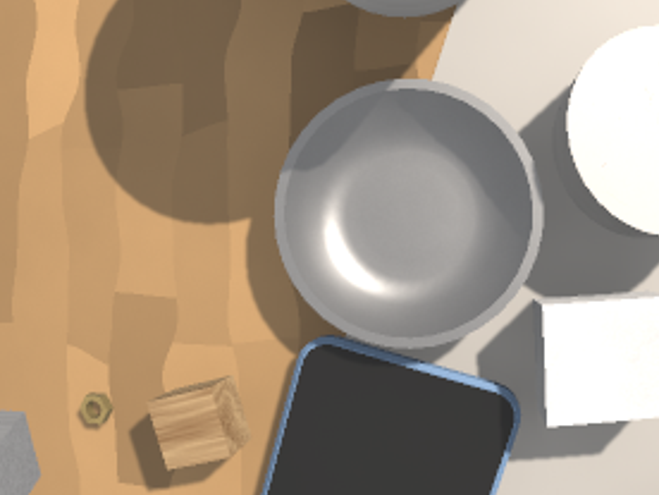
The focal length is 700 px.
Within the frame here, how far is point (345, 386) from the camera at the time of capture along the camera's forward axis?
0.205 metres

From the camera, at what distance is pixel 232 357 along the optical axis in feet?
0.722

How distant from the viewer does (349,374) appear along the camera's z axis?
0.205 meters

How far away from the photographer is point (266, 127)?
219mm
